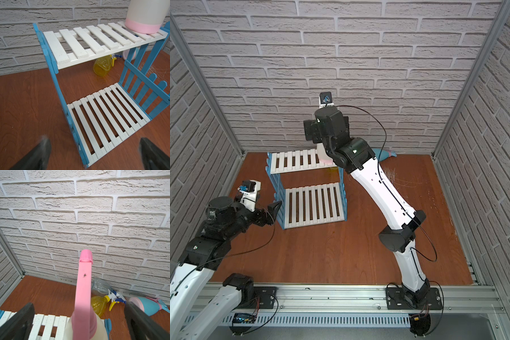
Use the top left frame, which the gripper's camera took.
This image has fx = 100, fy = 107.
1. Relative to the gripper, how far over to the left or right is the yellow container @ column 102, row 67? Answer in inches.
1.3 inches right
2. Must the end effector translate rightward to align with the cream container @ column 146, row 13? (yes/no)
yes
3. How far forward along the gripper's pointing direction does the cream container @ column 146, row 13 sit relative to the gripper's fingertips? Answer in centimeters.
17.4 centimeters
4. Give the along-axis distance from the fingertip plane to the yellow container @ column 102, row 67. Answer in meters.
0.418 meters
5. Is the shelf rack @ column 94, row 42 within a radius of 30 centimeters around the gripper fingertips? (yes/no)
yes
